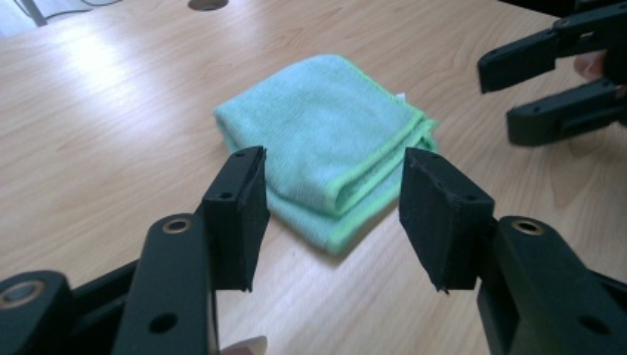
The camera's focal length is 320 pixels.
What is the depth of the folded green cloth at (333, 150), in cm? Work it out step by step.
Real size ≈ 12.2 cm
Edges: (256, 84), (393, 201)
Size in pixels = √((393 - 256)² + (201 - 84)²) = 180 px
Distance from the camera = focal length × real size / size in pixels = 320 × 12.2 / 180 = 21.7 cm
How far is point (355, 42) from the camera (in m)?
0.333
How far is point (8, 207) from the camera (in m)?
0.201
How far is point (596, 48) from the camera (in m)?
0.171
